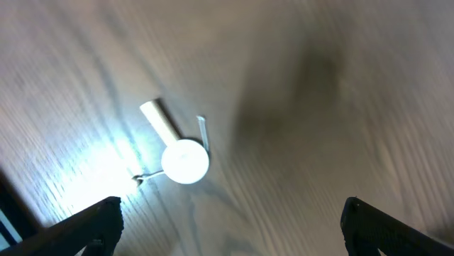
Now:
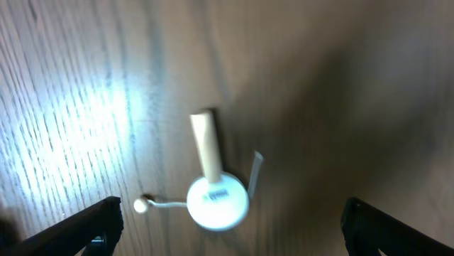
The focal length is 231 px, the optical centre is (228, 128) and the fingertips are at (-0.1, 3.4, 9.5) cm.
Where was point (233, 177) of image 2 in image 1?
[189, 140]
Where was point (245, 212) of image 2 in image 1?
[208, 162]
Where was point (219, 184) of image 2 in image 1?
[180, 147]
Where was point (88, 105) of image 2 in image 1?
[75, 127]
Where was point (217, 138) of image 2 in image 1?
[166, 116]
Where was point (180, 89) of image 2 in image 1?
[130, 94]
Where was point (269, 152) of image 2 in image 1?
[208, 113]
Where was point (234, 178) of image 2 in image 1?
[190, 140]
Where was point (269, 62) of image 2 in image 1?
[183, 54]
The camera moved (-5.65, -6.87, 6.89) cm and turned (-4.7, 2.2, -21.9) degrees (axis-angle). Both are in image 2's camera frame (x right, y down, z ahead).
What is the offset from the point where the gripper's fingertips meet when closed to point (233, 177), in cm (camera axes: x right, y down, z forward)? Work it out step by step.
Same point in image 1: (189, 140)
Lens distortion: small
With the camera's turn undone = (189, 140) rotated by (4.7, -2.2, 21.9) degrees = (182, 104)
Disparity in y = 104 - 177 = -73 px
Pixels from centre = 104 - 128 = -24 px
Depth = (focal length * move down - pixels from centre * move ahead) / disparity = (231 * (-6.87) - (-24) * 6.89) / (-73) = (-1586.97 - (-165.36)) / (-73) = -1421.61 / (-73) = 19.5 cm
Right of the camera = (x - centre x) * depth / focal length = (233 - 228) * 19.5 / 231 = 0.4 cm
Down from the camera = (y - centre y) * depth / focal length = (177 - 128) * 19.5 / 231 = 4.1 cm
From the fingertips = (right, down, depth) - fingertips = (0.4, 4.1, 19.5) - (-0.1, 3.4, 9.5) = (0.5, 0.7, 10.0) cm
Between the fingers? no
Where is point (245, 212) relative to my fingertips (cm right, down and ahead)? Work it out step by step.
Same point in image 1: (208, 162)
Lens distortion: small
With the camera's turn undone = (208, 162) rotated by (4.7, -2.2, 21.9) degrees = (192, 132)
Disparity in y = 132 - 212 = -80 px
Pixels from centre = 132 - 128 = 4 px
Depth = (focal length * move down - pixels from centre * move ahead) / disparity = (231 * (-6.87) - 4 * 6.89) / (-80) = (-1586.97 - 27.56) / (-80) = -1614.53 / (-80) = 20.2 cm
Right of the camera = (x - centre x) * depth / focal length = (245 - 228) * 20.2 / 231 = 1.5 cm
Down from the camera = (y - centre y) * depth / focal length = (212 - 128) * 20.2 / 231 = 7.3 cm
From the fingertips = (right, down, depth) - fingertips = (1.5, 7.3, 20.2) - (-0.1, 3.4, 9.5) = (1.6, 3.9, 10.7) cm
Between the fingers? no
